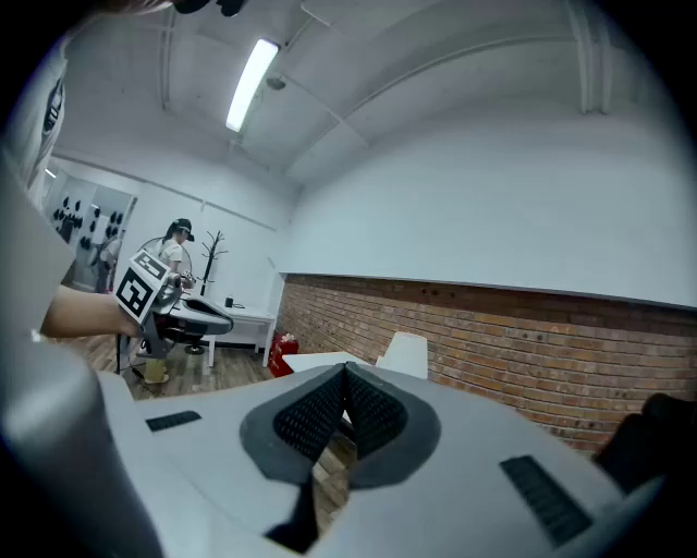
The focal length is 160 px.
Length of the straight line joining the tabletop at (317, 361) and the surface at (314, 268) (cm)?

104 centimeters.

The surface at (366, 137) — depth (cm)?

164 centimeters.

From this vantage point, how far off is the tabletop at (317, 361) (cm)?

106 centimeters.

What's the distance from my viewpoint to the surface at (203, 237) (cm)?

184 centimeters.

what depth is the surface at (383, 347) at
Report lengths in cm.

116 centimeters.

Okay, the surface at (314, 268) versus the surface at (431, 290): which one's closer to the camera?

The surface at (431, 290).

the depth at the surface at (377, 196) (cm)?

139 centimeters.

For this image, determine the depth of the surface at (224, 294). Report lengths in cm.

208 centimeters.

